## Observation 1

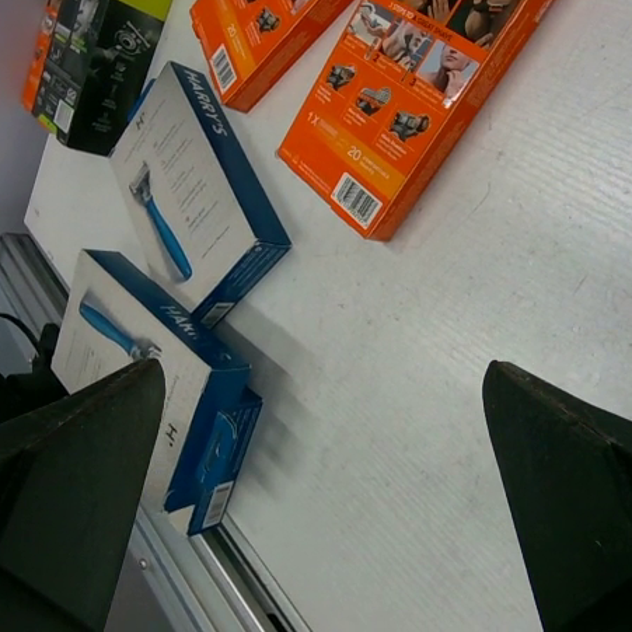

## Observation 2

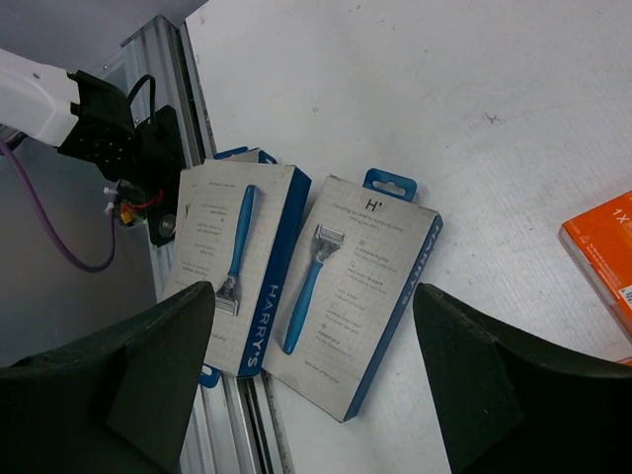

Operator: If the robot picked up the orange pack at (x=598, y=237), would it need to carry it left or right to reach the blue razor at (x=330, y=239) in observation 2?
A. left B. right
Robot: A
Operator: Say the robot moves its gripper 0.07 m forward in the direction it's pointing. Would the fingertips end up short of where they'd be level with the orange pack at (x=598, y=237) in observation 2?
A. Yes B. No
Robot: A
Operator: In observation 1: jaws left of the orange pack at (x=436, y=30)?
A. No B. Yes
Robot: B
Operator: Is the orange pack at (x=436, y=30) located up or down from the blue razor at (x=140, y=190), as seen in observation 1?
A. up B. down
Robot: A
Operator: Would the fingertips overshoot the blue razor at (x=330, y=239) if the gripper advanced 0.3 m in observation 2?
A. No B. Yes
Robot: B
